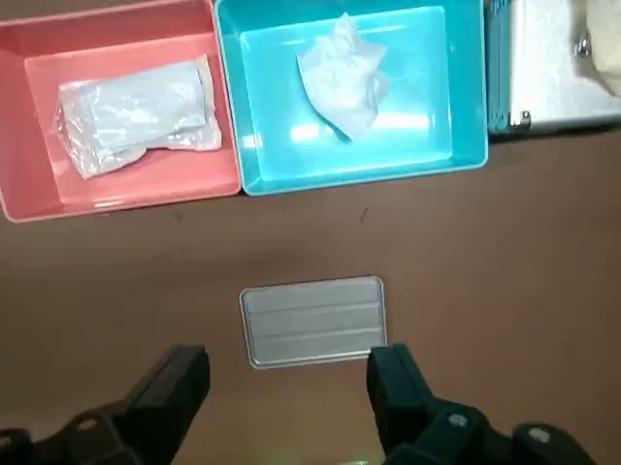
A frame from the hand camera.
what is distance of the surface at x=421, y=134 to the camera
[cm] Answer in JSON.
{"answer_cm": 57}

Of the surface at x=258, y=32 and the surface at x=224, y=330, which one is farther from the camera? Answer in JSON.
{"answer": "surface at x=224, y=330"}

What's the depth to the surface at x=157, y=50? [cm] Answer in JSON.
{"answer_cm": 54}

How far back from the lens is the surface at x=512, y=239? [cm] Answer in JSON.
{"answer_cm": 60}

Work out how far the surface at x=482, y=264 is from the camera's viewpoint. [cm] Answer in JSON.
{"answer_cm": 61}

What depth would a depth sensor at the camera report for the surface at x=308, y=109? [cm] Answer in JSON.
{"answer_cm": 56}

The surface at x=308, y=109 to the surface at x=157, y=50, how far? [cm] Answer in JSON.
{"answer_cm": 24}

